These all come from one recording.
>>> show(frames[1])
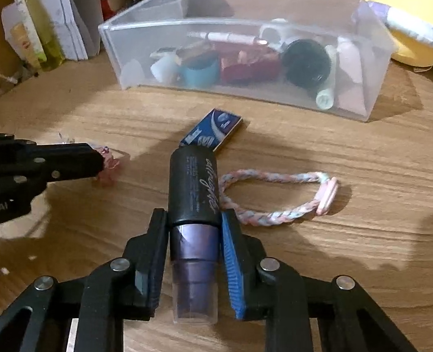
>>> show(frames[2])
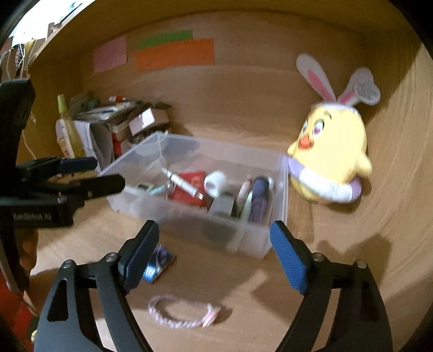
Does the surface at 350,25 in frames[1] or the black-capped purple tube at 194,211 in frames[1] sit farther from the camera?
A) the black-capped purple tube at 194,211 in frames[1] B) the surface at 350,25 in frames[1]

B

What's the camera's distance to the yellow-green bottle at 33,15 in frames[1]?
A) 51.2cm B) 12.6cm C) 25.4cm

C

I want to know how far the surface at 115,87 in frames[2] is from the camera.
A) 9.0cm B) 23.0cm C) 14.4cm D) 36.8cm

D

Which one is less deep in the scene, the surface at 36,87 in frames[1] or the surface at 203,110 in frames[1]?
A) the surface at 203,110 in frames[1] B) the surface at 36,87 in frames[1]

A

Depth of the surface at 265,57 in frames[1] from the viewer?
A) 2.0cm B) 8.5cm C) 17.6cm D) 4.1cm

C

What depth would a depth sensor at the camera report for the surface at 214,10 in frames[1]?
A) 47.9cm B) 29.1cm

B

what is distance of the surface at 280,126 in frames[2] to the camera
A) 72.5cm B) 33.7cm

B

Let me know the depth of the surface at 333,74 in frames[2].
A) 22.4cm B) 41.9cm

A

